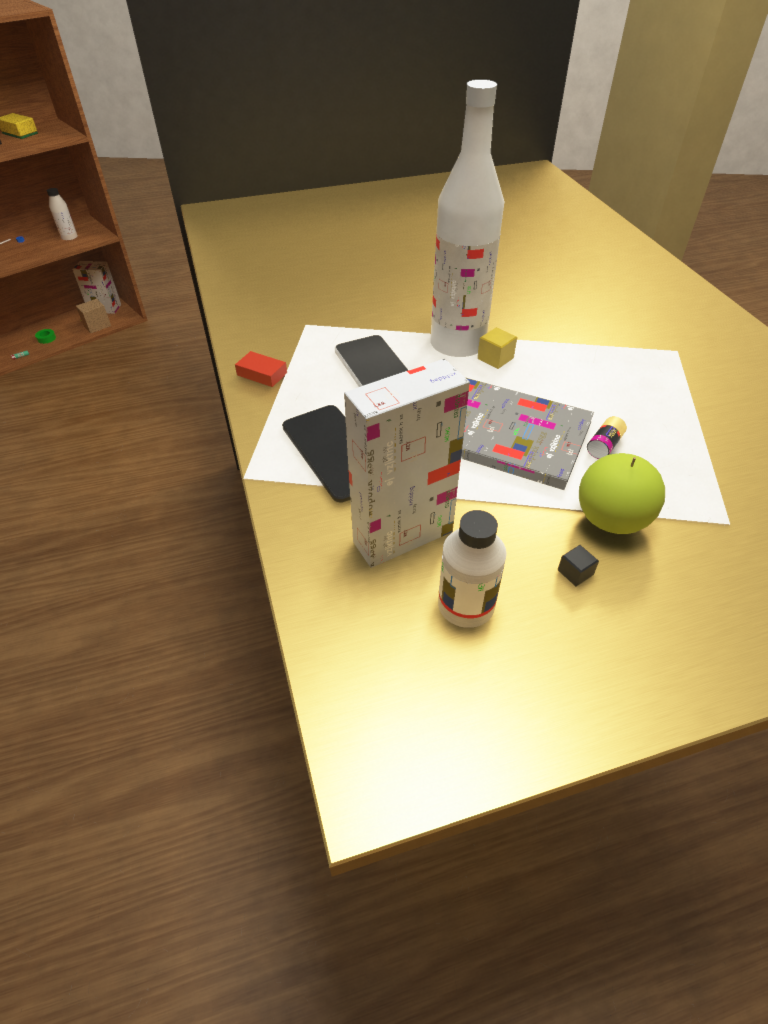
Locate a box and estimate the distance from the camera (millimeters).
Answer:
(405, 458), 535 millimeters

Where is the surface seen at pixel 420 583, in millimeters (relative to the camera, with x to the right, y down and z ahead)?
(34, 67, 605)

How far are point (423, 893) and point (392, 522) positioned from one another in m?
0.746

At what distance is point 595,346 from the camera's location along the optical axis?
2.847 ft

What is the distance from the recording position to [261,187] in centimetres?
121.4

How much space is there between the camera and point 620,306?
0.942m

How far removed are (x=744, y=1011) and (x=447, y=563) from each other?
91.2cm

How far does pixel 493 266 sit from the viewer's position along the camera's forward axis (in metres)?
0.777

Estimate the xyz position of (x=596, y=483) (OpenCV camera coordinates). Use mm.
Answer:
(201, -27, 606)

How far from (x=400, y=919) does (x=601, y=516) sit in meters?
0.765

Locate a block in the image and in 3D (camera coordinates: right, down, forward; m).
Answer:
(578,565), at (0.178, 0.049, 0.588)

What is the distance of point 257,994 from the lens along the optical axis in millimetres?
939

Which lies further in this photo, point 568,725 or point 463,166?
point 463,166

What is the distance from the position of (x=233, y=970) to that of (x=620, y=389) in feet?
3.274

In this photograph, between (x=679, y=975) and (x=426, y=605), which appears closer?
(x=426, y=605)

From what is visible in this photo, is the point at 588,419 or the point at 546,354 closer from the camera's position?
the point at 588,419

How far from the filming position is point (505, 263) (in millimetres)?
1033

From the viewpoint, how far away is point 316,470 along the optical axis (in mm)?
695

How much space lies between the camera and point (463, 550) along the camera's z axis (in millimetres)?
514
